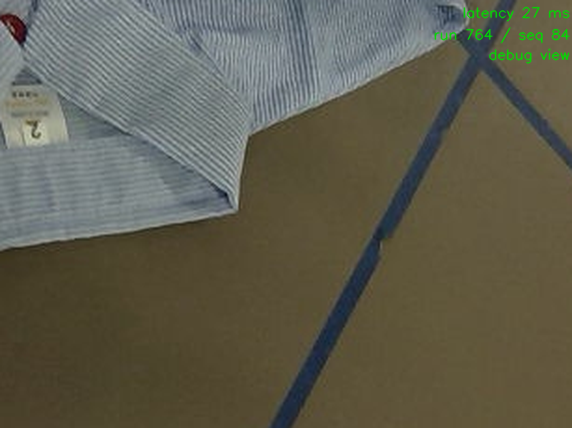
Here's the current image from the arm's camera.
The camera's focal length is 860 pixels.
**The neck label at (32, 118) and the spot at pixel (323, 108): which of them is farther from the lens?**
The spot at pixel (323, 108)

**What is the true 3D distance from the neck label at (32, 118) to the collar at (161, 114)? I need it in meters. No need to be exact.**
0.05 m

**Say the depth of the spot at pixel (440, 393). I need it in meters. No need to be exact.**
0.43 m

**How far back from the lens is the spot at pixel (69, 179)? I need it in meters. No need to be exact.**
0.33 m

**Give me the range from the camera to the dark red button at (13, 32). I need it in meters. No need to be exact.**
0.33 m

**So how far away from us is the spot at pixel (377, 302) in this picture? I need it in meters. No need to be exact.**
0.41 m

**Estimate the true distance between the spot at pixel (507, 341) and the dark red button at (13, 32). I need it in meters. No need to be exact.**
0.29 m

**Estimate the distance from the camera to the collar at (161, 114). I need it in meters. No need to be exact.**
0.35 m

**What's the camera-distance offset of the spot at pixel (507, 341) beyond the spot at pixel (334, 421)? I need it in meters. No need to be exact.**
0.07 m

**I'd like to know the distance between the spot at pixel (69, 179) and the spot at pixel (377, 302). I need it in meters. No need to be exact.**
0.16 m

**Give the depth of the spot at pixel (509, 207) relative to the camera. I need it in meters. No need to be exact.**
0.47 m

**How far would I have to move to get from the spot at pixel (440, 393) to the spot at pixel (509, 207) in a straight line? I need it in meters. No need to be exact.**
0.11 m

